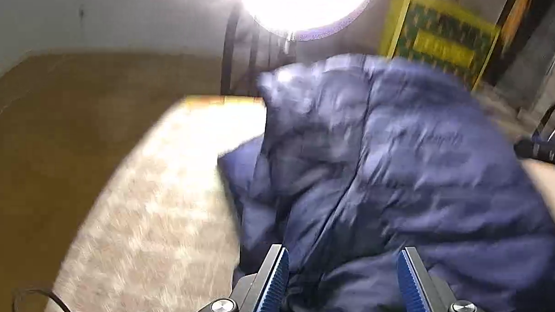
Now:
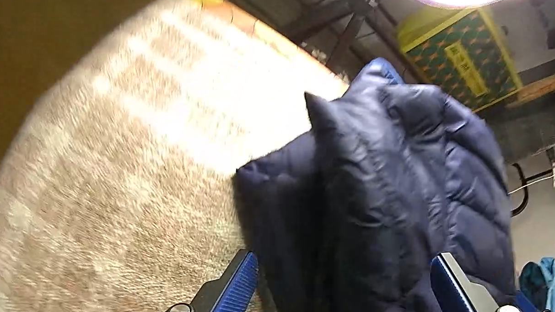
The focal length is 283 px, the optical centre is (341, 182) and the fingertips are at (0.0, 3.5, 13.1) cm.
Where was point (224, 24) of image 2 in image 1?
[205, 109]
